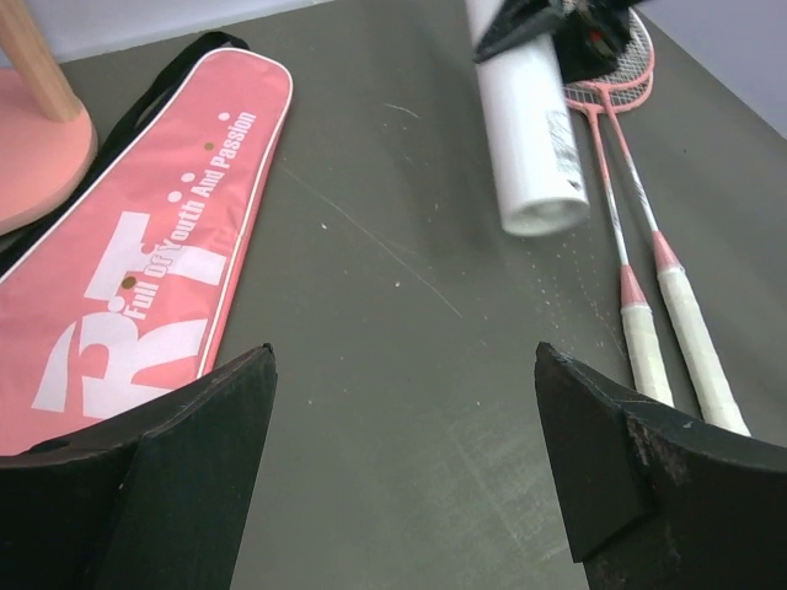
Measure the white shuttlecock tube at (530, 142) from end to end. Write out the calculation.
Real size ≈ 14.5 cm
Opposite edges: (512, 50), (548, 232)
Size in the image = sqrt((548 - 512)^2 + (232 - 50)^2) = 186 px
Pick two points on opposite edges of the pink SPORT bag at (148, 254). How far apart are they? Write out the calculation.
Real size ≈ 16.9 cm
Opposite edges: (42, 223), (236, 280)
Size in the image = sqrt((236 - 42)^2 + (280 - 223)^2) = 202 px
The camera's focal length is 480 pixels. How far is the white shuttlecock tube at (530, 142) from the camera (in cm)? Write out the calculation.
Depth = focal length * real size / size in the image = 480 * 14.5 / 186 = 37.4 cm
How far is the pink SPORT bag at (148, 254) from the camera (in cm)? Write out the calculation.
Depth = focal length * real size / size in the image = 480 * 16.9 / 202 = 40.2 cm
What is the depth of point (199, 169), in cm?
43.3
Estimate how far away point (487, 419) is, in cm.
38.9
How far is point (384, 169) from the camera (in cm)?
49.0
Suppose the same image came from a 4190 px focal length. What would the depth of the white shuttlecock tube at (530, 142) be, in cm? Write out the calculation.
Depth = focal length * real size / size in the image = 4190 * 14.5 / 186 = 326.6 cm
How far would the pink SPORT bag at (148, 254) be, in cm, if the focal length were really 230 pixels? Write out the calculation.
Depth = focal length * real size / size in the image = 230 * 16.9 / 202 = 19.2 cm
